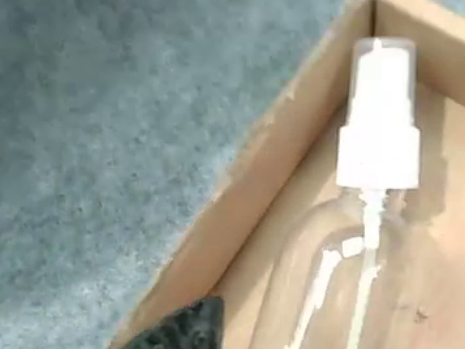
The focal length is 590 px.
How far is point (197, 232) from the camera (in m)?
0.158
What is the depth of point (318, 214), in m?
0.184
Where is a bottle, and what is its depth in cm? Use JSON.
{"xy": [332, 328], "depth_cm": 18.0}
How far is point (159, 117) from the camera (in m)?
0.207
